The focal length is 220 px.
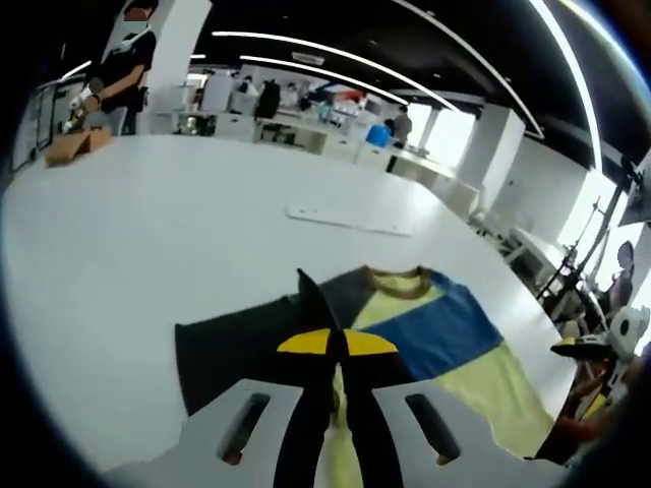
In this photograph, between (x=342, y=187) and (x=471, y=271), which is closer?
(x=471, y=271)

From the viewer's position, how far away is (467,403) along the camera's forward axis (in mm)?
173

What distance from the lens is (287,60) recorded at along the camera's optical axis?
422.7 centimetres

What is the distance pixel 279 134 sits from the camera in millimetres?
4417

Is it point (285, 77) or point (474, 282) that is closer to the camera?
point (474, 282)

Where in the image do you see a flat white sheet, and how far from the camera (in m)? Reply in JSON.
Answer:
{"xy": [351, 219], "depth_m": 0.487}

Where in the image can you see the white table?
[132, 234]

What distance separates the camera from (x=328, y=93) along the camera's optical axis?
498.3cm

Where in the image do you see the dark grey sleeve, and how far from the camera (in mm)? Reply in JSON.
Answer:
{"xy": [228, 341], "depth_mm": 178}

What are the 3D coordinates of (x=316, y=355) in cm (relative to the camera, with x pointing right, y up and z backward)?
(-0.8, -5.2, -8.7)

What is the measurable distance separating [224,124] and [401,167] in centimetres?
277.9

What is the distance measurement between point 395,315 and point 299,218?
0.852ft

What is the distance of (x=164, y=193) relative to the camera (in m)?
0.345

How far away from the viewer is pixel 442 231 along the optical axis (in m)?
0.626

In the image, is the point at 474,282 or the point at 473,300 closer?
the point at 473,300

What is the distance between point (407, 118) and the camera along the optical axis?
3567 millimetres

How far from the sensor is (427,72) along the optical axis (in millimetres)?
3377

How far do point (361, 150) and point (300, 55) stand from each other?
4.532 meters

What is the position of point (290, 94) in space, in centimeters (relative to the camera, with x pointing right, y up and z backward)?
(-120.2, 394.2, -479.5)

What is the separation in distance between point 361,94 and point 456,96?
2651 mm
